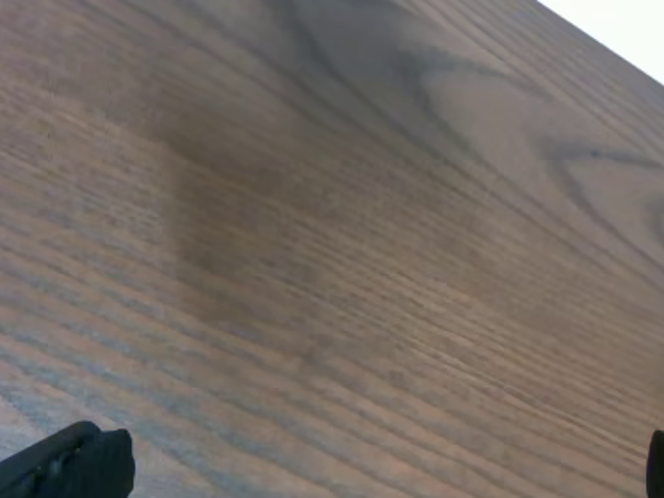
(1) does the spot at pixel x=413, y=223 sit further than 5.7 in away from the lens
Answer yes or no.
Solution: yes
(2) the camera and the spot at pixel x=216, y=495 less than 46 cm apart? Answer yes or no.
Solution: yes
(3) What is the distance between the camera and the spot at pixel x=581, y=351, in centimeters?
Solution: ~34.6 cm
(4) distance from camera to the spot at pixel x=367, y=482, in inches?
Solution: ~11.5 in
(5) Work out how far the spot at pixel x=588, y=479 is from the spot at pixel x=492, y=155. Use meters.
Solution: ~0.205 m
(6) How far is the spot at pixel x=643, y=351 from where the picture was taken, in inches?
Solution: ~14.2 in
